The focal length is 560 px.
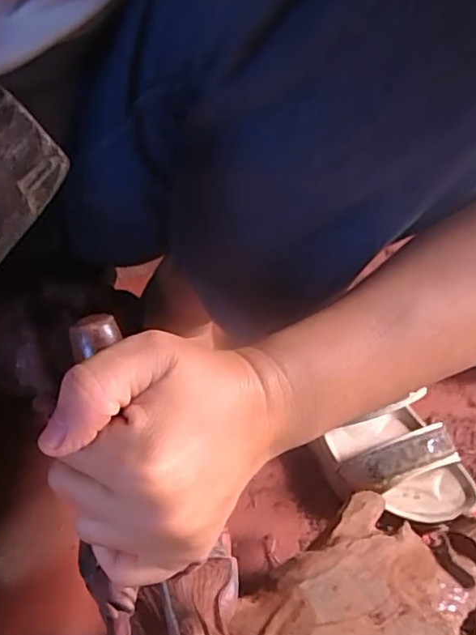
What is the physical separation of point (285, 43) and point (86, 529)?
0.175 m

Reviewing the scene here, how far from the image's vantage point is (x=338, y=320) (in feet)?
0.820

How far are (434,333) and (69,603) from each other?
1.011 feet

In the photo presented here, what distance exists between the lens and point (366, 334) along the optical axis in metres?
0.248

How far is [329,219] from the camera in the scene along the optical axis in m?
0.249

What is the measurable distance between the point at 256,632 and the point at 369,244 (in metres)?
0.228

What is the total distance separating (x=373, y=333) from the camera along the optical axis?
0.249 m

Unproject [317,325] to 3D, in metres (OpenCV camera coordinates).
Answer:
(0.029, 0.008, 0.248)

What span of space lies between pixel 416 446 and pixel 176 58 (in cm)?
34.1

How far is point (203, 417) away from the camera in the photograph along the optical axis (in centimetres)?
20.7

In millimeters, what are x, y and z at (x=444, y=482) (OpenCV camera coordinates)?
(161, 142, 486)

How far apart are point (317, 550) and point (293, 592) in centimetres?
4.2

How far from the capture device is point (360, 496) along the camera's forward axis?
16.09 inches

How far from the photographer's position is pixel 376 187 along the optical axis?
9.21 inches

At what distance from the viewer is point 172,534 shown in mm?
195

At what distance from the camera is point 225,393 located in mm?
218

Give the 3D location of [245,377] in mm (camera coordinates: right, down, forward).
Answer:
(1, 27, 229)

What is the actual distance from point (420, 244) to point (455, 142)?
0.060 m
